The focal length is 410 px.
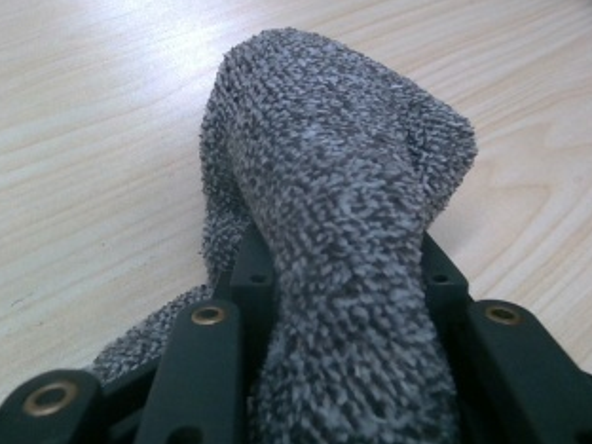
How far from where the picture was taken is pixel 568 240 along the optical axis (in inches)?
5.90

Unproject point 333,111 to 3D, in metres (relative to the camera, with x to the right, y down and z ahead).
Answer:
(0.008, -0.023, 0.086)

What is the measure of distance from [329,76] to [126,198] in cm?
9.2

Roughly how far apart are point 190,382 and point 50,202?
0.12 meters

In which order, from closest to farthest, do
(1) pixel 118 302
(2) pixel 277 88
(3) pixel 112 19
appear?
1. (2) pixel 277 88
2. (1) pixel 118 302
3. (3) pixel 112 19

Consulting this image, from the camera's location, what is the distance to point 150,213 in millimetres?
146

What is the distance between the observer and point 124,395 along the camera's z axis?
0.221ft

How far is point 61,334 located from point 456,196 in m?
0.14

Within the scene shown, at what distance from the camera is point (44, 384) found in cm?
6.0

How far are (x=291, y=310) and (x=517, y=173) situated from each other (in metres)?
0.14

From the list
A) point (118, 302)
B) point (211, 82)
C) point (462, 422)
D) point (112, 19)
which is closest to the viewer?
point (462, 422)

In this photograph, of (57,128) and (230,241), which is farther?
(57,128)

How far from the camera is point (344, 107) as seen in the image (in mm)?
88

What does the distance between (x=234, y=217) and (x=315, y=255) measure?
0.05 metres

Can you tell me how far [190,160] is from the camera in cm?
16.0

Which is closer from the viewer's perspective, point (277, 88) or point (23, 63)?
point (277, 88)

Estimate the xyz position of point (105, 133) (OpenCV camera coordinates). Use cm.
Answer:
(-7.7, -3.6, 16.5)

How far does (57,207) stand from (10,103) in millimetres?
63

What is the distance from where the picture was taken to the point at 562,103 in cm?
19.1

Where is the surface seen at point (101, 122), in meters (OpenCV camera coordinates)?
(-0.080, -0.041, 0.168)

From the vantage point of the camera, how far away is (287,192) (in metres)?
0.08

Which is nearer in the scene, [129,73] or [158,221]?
[158,221]

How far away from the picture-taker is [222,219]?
0.382ft
